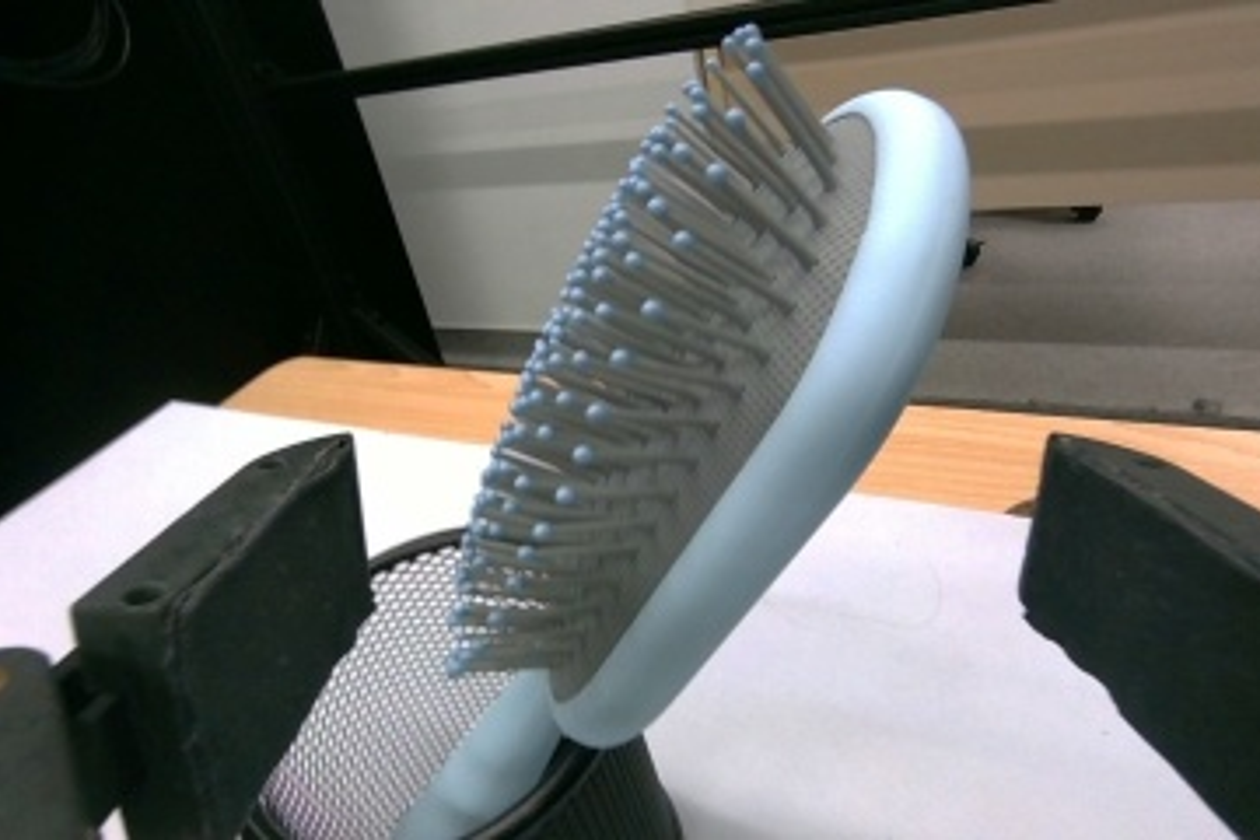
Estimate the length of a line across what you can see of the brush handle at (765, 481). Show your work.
Real span ~ 9.2 cm
Endpoints: (657, 716), (937, 109)
Apparent span = sqrt((937 - 657)**2 + (716 - 109)**2) = 668 px
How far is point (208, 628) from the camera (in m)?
0.065
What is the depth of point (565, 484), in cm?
9.0
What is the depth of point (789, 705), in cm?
25.0
